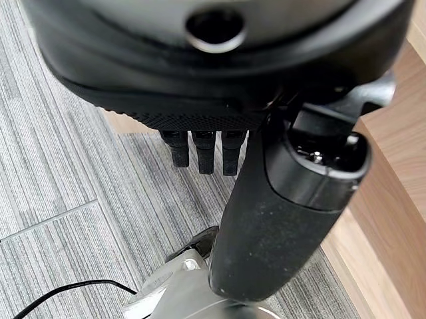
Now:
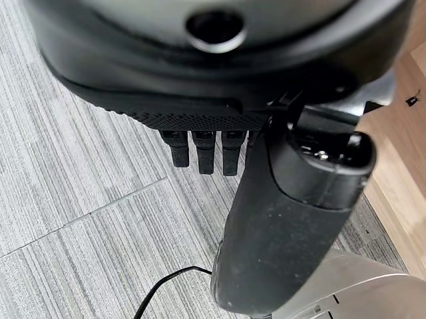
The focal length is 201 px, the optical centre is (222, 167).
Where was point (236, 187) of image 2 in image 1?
[176, 210]
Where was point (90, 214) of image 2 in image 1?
[0, 242]
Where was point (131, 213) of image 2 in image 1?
[49, 241]
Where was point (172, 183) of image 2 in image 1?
[102, 206]
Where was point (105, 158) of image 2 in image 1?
[24, 177]
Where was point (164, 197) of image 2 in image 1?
[92, 222]
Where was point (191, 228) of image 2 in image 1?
[122, 258]
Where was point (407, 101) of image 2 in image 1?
hidden
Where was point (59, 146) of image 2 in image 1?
out of view
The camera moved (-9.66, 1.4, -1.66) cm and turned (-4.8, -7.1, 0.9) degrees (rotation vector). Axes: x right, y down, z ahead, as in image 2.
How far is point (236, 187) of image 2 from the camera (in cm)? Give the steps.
In image 1: (176, 210)
Lens distortion: small
With the camera's turn undone = (176, 210) rotated by (4.8, 7.1, -0.9) degrees = (203, 192)
Disparity in x = 203 − 236 = -33 px
Pixels from centre = 203 − 222 = -19 px
Depth = (focal length × move right − pixels from centre × move ahead) / disparity = (201 × (-9.66) − (-19) × (-1.66)) / (-33) = (-1941.66 − 31.54) / (-33) = -1973.2 / (-33) = 59.8 cm
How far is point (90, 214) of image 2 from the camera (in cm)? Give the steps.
In image 1: (0, 242)
Lens distortion: too large to triangulate
Estimated depth ≈ 55.8 cm
